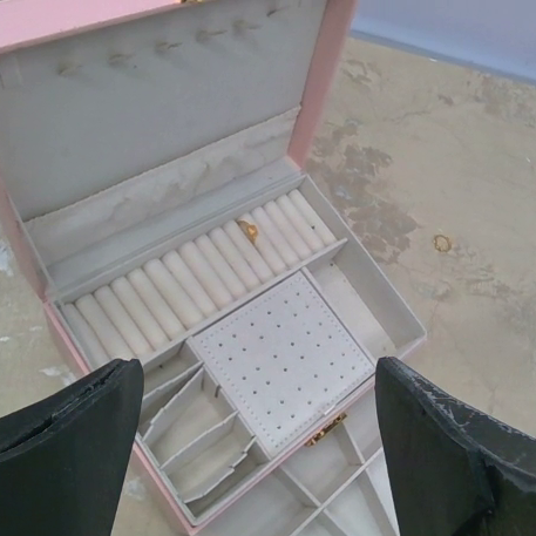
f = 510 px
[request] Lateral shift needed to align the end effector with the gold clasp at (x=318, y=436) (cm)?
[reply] 3.2 cm right, more or less.
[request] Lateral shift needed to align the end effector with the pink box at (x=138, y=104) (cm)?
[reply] 7.0 cm left, more or less.
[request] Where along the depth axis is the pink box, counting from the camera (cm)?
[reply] The camera is 27.3 cm from the pink box.
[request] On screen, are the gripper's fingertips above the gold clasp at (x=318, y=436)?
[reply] Yes.
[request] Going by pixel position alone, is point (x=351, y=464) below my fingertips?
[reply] Yes.
